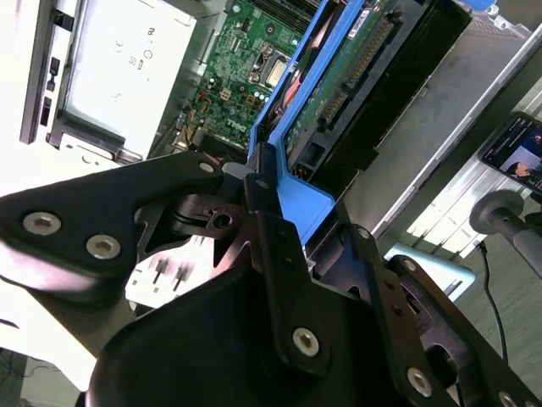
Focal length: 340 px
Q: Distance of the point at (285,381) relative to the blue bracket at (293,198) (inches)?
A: 3.0
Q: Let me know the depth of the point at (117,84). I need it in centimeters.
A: 27.4
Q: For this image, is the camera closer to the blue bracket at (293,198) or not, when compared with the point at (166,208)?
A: no
